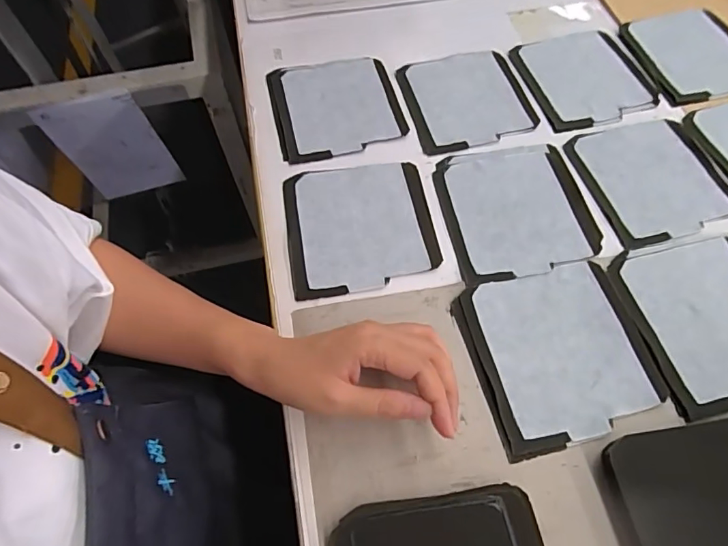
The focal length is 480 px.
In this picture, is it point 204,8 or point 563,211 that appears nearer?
point 563,211

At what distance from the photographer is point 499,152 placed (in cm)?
48.0

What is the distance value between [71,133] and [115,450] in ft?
2.017

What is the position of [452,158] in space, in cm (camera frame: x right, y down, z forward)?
(8.9, -11.5, 48.1)

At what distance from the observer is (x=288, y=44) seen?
0.563m

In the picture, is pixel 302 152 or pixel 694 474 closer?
pixel 694 474

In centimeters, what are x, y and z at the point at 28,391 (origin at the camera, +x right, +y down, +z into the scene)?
(-16.6, 5.9, 24.2)

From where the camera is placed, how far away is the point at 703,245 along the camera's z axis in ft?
1.387

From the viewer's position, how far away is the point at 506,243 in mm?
433

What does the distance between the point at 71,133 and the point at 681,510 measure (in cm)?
84.8

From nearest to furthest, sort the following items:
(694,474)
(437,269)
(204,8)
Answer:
(694,474), (437,269), (204,8)

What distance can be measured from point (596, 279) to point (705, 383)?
108mm

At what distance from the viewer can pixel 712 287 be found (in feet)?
1.322

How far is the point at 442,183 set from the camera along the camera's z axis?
471 mm

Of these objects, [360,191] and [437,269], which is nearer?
[437,269]

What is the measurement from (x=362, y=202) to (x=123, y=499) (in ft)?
0.975

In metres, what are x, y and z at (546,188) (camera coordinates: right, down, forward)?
(0.174, -0.081, 0.458)

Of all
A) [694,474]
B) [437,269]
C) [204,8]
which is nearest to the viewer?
[694,474]

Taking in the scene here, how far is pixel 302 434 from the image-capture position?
348 millimetres

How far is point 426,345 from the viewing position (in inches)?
13.20

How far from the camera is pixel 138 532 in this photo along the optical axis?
27.7cm

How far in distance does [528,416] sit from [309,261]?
0.215m
